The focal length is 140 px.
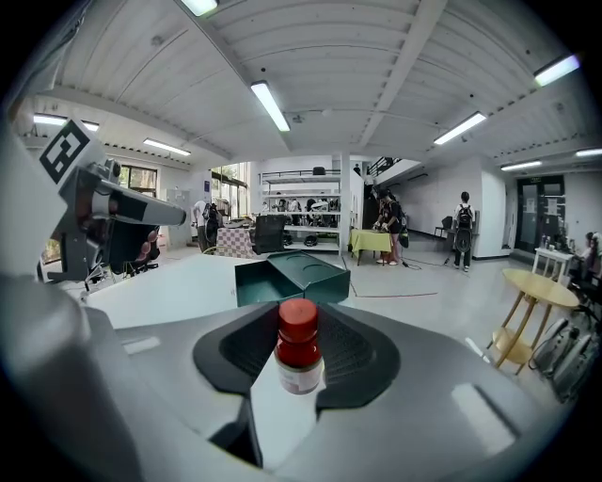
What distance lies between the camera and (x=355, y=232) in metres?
2.898

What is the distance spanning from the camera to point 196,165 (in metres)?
4.333

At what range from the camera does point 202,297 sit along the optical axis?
0.353 meters

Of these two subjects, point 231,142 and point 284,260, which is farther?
point 231,142

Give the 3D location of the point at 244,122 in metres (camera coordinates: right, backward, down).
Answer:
(-1.150, -2.432, -2.360)

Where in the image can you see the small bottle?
(299,356)

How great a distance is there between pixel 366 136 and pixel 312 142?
4.604 ft

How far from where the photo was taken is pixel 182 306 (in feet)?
0.990

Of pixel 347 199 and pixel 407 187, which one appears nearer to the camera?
pixel 347 199

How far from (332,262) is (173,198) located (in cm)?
535.7

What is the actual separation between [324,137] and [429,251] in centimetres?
430.8

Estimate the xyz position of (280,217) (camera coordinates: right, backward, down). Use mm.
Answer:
(-286, -2229, -273)

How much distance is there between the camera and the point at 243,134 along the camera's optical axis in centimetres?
290.6

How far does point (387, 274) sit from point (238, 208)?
5520mm

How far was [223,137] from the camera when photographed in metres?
2.934

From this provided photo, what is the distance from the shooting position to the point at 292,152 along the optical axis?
373.3 centimetres

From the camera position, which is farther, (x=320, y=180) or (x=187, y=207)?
(x=187, y=207)

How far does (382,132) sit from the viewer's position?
2555mm
